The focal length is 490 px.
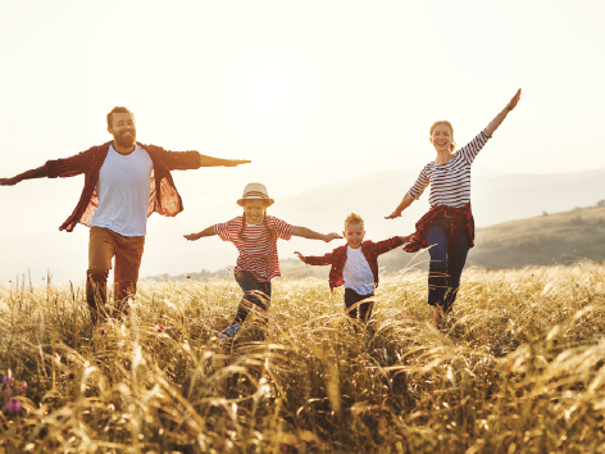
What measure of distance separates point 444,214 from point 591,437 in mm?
3174

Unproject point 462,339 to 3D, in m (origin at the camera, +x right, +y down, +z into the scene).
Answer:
(1.41, 0.99, 4.38)

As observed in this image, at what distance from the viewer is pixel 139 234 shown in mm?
5502

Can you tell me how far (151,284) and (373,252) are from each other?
5506mm

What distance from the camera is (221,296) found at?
625 cm

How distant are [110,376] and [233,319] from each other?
1.92m

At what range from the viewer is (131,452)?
7.57 feet

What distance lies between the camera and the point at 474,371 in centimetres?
343

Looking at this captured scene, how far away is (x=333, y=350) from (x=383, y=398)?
0.52 metres

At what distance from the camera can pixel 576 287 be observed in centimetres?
550

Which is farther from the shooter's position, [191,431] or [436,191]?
[436,191]

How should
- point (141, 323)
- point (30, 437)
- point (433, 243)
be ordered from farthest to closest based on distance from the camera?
point (433, 243) > point (141, 323) > point (30, 437)

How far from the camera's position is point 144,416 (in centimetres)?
259

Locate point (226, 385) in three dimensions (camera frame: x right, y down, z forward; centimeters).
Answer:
(-53, 109, 333)

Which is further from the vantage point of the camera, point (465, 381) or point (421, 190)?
point (421, 190)

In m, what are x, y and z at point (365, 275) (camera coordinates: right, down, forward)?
(0.66, 0.50, 5.13)

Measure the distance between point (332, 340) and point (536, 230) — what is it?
59.9 metres

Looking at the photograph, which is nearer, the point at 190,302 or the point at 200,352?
the point at 200,352

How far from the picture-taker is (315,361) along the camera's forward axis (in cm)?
340

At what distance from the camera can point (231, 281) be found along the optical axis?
7057 millimetres

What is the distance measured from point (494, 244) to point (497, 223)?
17000 mm

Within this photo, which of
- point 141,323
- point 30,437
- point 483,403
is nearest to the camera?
point 30,437

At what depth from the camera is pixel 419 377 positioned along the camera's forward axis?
3310mm
